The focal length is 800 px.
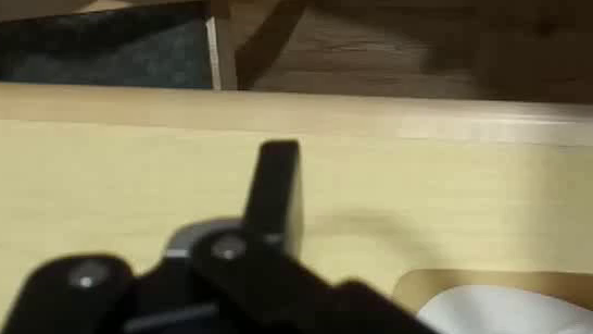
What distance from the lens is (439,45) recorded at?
3.924 feet

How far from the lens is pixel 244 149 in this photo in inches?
23.33

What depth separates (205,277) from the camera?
0.114m

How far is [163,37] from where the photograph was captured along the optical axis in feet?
2.719

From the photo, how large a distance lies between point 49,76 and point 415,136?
1.540 ft

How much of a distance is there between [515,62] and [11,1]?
27.59 inches

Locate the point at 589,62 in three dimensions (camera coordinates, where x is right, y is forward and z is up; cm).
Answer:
(43.4, 113.8, 15.4)

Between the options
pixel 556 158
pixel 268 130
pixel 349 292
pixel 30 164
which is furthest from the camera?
pixel 30 164

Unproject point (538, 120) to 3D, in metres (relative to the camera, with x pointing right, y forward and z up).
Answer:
(0.166, 0.533, 0.032)

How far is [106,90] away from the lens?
0.629 metres

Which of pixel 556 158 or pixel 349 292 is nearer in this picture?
pixel 349 292

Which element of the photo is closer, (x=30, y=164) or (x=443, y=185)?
(x=443, y=185)

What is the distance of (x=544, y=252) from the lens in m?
0.547

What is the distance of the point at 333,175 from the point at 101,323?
47.7cm

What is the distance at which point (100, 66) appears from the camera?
2.789 feet

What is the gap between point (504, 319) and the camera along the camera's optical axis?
53.3 centimetres

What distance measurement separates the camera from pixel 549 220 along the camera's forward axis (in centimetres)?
54.2

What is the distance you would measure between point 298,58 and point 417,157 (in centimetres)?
72.5

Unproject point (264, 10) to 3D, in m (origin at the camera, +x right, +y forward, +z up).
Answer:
(-0.050, 1.261, 0.250)

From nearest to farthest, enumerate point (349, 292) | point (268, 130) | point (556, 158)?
1. point (349, 292)
2. point (556, 158)
3. point (268, 130)

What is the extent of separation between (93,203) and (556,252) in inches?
13.68

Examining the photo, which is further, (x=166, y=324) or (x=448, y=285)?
(x=448, y=285)

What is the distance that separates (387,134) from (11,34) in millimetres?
491
